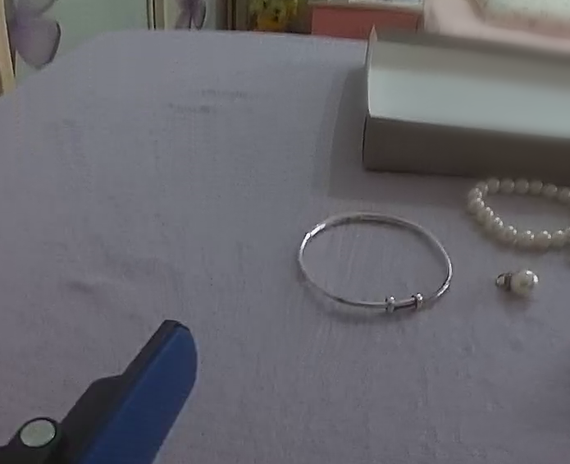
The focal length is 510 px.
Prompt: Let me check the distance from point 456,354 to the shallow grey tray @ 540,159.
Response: 151mm

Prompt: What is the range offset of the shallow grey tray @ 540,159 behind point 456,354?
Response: 83mm

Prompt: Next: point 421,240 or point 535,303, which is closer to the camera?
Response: Point 535,303

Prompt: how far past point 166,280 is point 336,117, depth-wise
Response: 131mm

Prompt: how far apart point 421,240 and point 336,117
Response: 146mm

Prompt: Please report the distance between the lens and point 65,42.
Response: 1054mm

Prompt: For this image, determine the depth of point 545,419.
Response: 160mm

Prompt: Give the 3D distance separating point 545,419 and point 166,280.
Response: 170mm

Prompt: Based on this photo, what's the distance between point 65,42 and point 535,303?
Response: 1162mm

